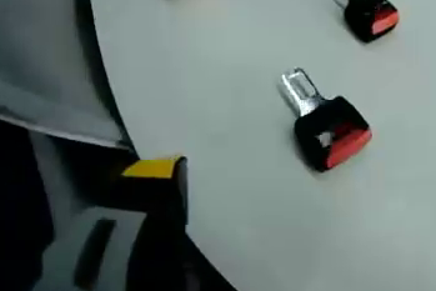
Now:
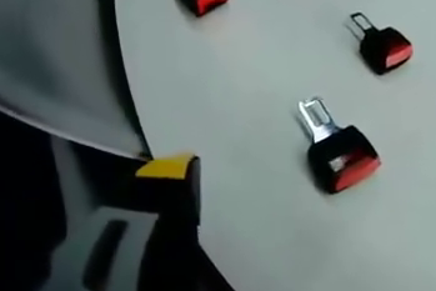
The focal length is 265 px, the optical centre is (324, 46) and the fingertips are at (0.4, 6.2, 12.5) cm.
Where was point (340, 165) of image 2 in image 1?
[329, 140]
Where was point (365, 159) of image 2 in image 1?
[356, 131]
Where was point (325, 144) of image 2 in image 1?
[312, 117]
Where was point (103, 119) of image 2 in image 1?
[81, 109]
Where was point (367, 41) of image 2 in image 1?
[351, 9]
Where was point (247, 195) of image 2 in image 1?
[233, 180]
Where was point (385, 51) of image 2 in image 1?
[370, 18]
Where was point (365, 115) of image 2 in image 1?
[352, 84]
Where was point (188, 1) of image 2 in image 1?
out of view
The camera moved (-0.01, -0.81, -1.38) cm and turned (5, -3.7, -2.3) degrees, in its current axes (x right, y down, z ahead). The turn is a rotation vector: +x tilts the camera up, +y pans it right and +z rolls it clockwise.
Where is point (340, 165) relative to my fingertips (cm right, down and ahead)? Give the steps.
Match in image 1: (329, 140)
Lens distortion: too large to triangulate
Depth by eye ≈ 19.5 cm
Right of the camera ≈ 1.3 cm
Down from the camera ≈ 9.4 cm
Offset = (right, down, depth) - fingertips = (1.3, 9.4, 19.5) - (0.4, 6.2, 12.5) = (0.9, 3.2, 7.0) cm
Between the fingers? no
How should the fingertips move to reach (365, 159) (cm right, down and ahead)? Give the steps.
Match in image 1: (356, 131)
Lens distortion: too large to triangulate
Depth by eye ≈ 20.1 cm
Right of the camera ≈ 3.4 cm
Down from the camera ≈ 9.2 cm
Offset = (right, down, depth) - fingertips = (3.4, 9.2, 20.1) - (0.4, 6.2, 12.5) = (3.0, 3.0, 7.6) cm
Between the fingers? no
